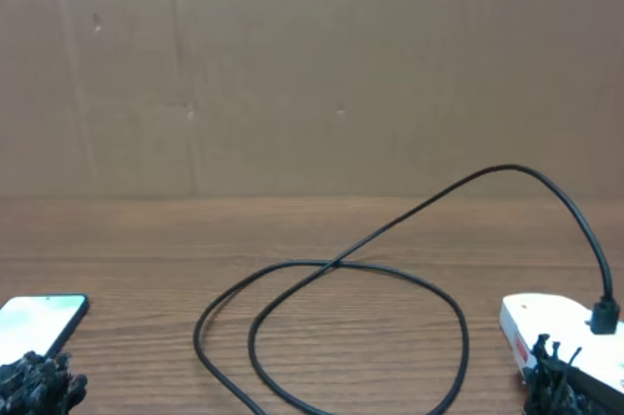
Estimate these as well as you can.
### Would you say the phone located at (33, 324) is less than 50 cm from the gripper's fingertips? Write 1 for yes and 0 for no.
1

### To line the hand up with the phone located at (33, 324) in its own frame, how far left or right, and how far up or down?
left 22.6 cm / down 18.6 cm

